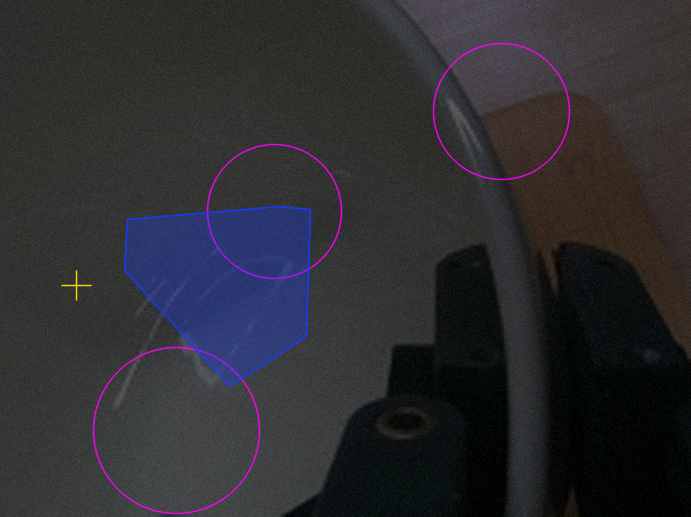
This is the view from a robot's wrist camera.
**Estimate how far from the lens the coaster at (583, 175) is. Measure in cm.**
17.7

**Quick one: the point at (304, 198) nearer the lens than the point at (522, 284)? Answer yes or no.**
No.

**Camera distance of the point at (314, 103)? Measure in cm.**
16.6

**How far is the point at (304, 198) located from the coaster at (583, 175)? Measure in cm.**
6.9

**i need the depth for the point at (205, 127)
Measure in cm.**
18.5

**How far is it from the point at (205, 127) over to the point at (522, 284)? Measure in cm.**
12.2

